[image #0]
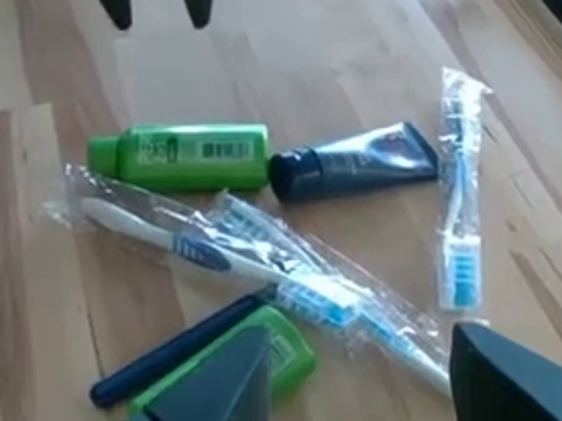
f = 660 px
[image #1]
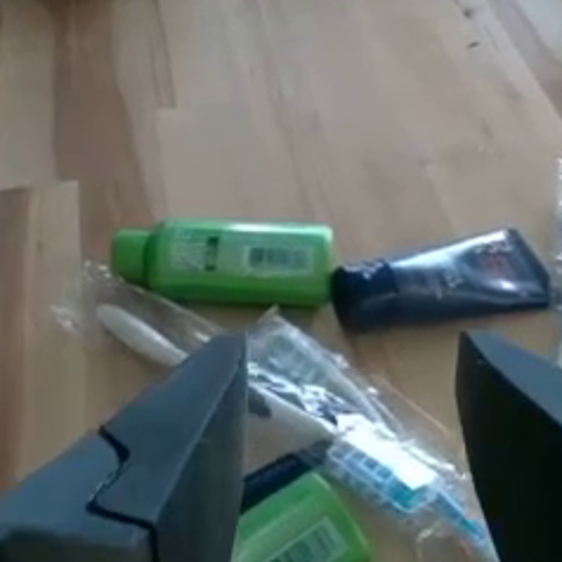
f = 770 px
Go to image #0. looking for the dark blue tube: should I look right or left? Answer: Left
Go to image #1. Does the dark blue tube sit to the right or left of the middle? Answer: Right
